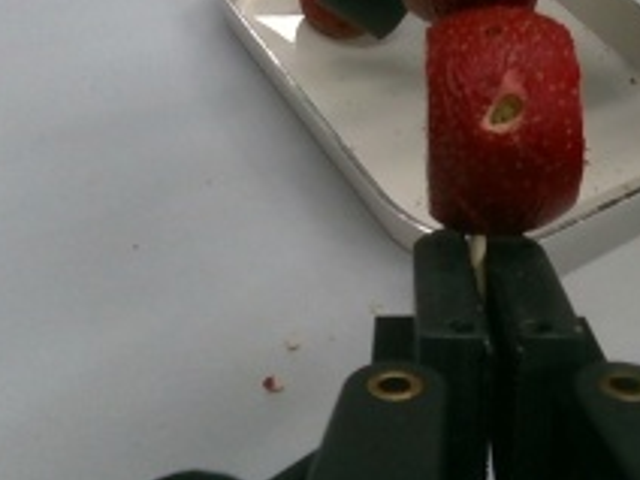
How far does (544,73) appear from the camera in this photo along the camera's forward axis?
8.2cm

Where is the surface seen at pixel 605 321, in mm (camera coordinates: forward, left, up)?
(166, -76, -22)

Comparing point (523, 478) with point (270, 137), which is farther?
point (270, 137)

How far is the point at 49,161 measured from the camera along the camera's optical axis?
17.8 cm

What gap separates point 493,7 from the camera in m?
0.09

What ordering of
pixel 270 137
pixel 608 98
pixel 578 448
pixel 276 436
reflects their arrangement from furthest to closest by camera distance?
pixel 608 98, pixel 270 137, pixel 276 436, pixel 578 448

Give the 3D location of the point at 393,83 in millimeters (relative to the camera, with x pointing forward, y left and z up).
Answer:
(213, -25, 51)

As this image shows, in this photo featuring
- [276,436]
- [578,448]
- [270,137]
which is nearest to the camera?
[578,448]

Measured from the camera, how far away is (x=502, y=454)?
7.8 cm

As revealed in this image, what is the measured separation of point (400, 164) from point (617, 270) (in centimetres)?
7.0

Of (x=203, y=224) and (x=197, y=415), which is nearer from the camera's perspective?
(x=197, y=415)

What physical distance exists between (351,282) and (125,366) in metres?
0.06

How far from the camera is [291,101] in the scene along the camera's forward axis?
19.0 cm

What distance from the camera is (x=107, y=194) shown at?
0.17 meters

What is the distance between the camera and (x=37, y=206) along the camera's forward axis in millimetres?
169

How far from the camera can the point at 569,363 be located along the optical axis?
7.1cm

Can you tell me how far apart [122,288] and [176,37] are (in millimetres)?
97

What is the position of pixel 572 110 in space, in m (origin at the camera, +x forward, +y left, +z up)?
(0.083, -0.033, 0.017)

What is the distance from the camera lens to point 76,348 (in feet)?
0.48

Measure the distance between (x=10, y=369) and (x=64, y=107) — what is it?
0.08 m

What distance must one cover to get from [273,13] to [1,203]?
0.11 metres

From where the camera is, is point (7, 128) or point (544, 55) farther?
point (7, 128)

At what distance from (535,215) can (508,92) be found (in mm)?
19
